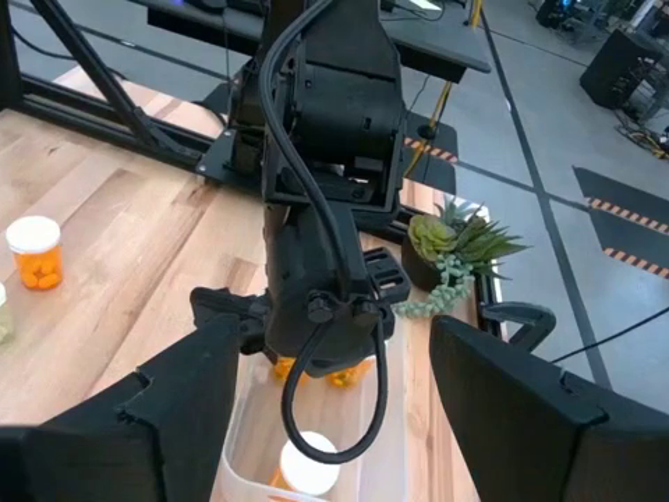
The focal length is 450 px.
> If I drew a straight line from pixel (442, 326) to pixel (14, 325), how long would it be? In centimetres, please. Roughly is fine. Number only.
45
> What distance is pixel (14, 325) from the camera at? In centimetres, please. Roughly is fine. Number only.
40
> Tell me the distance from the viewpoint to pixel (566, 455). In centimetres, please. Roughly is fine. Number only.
6
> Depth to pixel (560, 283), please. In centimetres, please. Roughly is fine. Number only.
220
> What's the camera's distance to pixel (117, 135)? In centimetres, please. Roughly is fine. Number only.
62
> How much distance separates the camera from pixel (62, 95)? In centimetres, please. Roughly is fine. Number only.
64
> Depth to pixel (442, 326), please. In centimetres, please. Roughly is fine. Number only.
10
